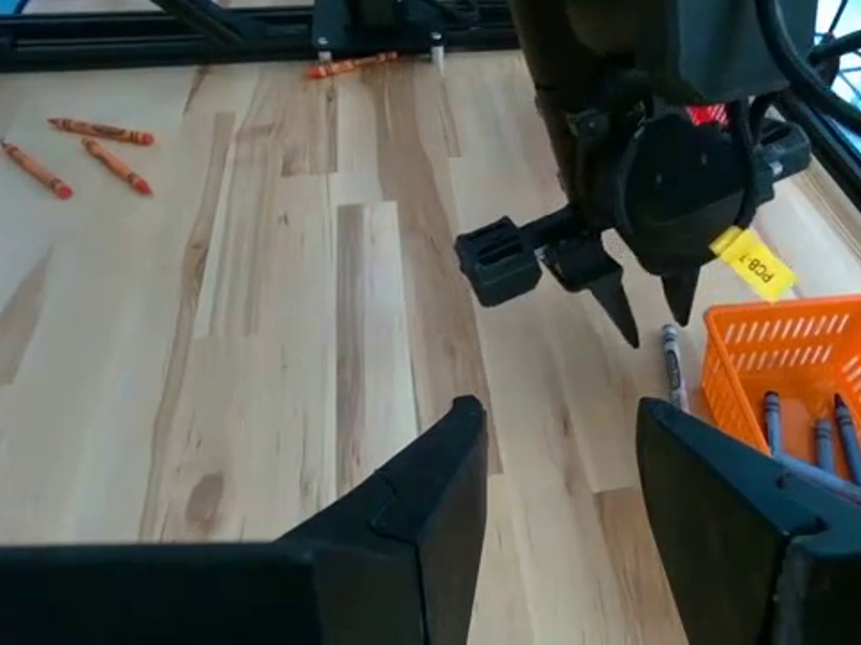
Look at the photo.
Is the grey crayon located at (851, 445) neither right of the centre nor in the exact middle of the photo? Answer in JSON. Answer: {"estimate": "no"}
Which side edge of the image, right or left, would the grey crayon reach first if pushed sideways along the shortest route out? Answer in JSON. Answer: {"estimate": "right"}
